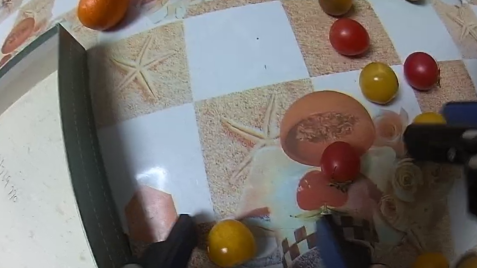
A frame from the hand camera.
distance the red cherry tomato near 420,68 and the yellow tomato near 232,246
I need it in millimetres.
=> 138
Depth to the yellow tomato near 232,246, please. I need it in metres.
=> 0.106
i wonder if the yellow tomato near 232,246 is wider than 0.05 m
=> Nope
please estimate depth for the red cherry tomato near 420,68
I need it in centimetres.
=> 12.3
